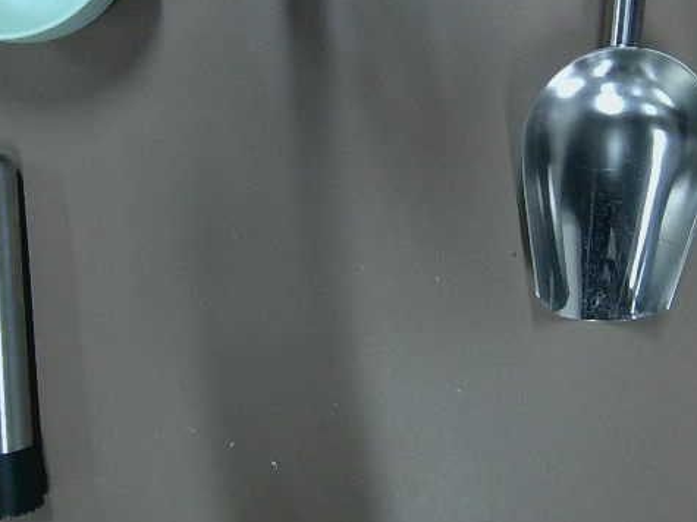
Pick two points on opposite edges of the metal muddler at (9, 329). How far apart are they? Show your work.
Real size ≈ 20.3 cm
Opposite edges: (5, 157), (15, 514)
Size in pixels = √((15 - 5)² + (514 - 157)²) = 357 px
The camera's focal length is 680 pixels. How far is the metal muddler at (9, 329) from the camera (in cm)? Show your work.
Distance = focal length · real size / size in pixels = 680 · 20.3 / 357 = 38.7 cm
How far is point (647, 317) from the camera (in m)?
0.37
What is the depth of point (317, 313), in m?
0.39
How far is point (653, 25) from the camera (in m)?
0.39
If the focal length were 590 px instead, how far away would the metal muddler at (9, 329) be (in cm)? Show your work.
Distance = focal length · real size / size in pixels = 590 · 20.3 / 357 = 33.5 cm
